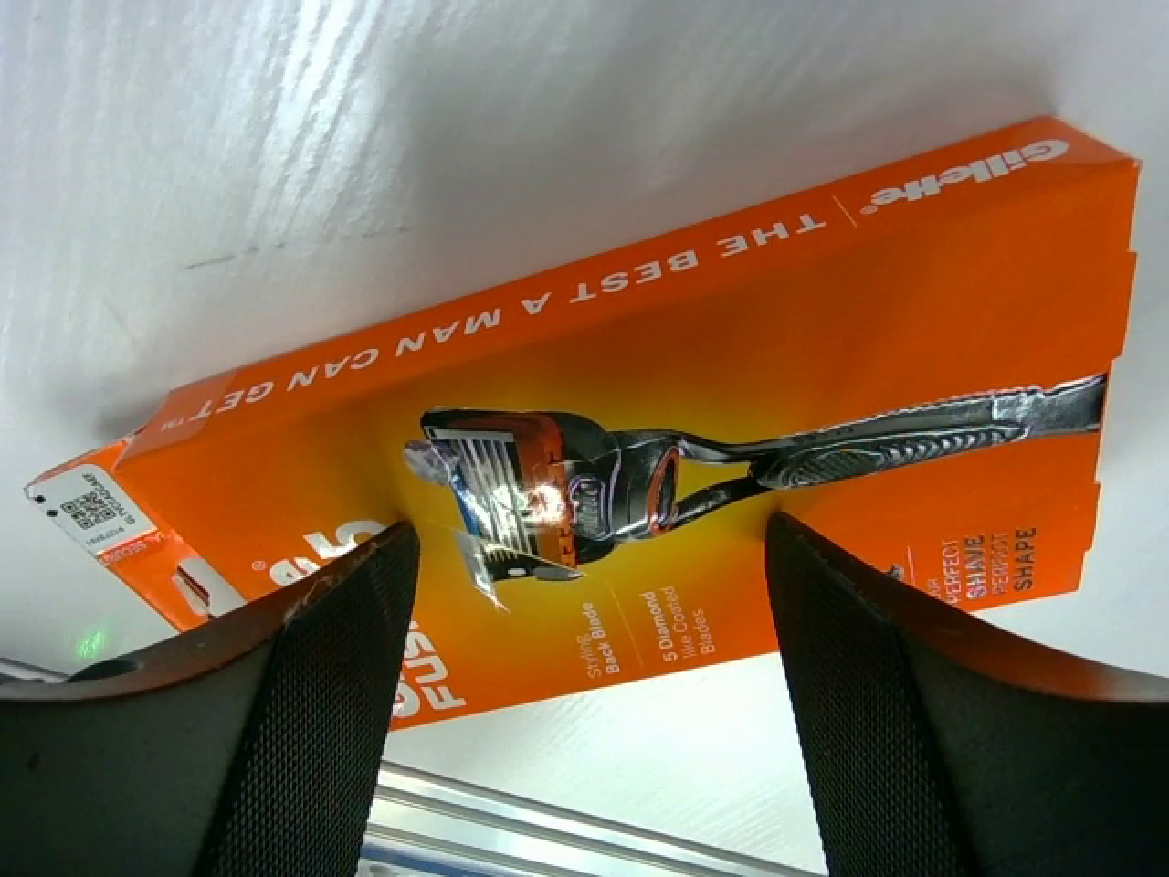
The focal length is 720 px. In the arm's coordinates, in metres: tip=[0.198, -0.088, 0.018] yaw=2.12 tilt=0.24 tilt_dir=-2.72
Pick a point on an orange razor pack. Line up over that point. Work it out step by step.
Orange razor pack: at (766, 348)
Spot straight below the gripper: (586, 531)
Gap right in the image ≈ 0.030 m
Gap up in the image ≈ 0.046 m
Image right, in the arm's axes = (cos(yaw), sin(yaw)) = (cos(2.12), sin(2.12)) = (-0.522, 0.853)
Image up, in the arm's axes = (-sin(yaw), cos(yaw)) = (-0.853, -0.522)
Move = gap right · image right + gap up · image up = 0.030 · (-0.522, 0.853) + 0.046 · (-0.853, -0.522) = (-0.055, 0.002) m
Target = tip + move = (0.198, -0.088) + (-0.055, 0.002) = (0.143, -0.086) m
Distance to move = √((-0.055)² + 0.002²) = 0.055 m
Lined up before the move (within 0.02 m)? 0.055 ≥ 0.02, so no
